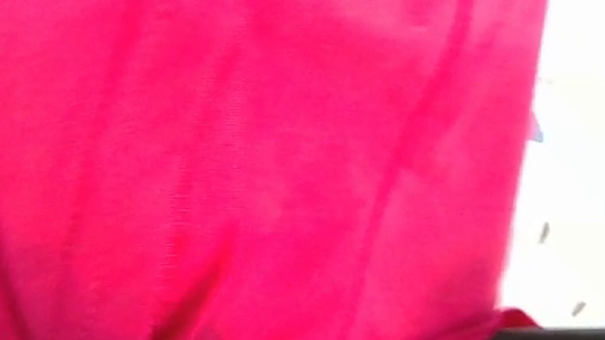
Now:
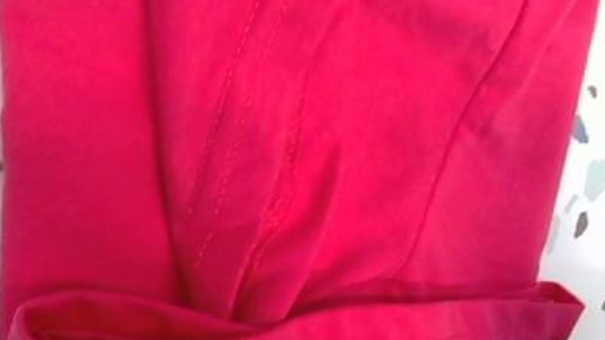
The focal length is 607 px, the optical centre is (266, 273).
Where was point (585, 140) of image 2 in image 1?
[542, 139]
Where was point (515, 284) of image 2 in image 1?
[473, 321]
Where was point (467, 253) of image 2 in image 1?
[413, 304]
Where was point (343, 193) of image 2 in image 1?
[255, 273]
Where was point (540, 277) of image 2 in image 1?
[501, 305]
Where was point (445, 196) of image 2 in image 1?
[382, 249]
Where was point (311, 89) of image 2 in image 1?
[198, 158]
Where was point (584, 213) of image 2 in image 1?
[544, 219]
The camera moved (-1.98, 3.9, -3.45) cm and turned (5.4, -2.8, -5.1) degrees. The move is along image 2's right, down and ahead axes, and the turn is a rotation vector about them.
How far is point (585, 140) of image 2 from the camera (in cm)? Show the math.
Same point in image 1: (542, 139)
Lens distortion: small
Corrected for the turn = (542, 139) rotated by (-5.4, 2.8, 5.1) degrees = (583, 222)
Shift in y = 222 - 140 = 82 px
Pixels from centre = 222 - 273 = -51 px
Depth = (focal length * move down - pixels from centre * move ahead) / shift = (607 * 3.9 - (-51) * (-3.45)) / 82 = (2367.3 - 175.95) / 82 = 2191.35 / 82 = 26.7 cm
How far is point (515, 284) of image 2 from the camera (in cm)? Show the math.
Same point in image 1: (473, 321)
Lens distortion: small
Corrected for the turn = (473, 321) rotated by (-5.4, 2.8, 5.1) degrees = (502, 401)
Shift in y = 401 - 284 = 117 px
Pixels from centre = 401 - 273 = 128 px
Depth = (focal length * move down - pixels from centre * move ahead) / shift = (607 * 3.9 - 128 * (-3.45)) / 117 = (2367.3 - (-441.6)) / 117 = 2808.9 / 117 = 24.0 cm
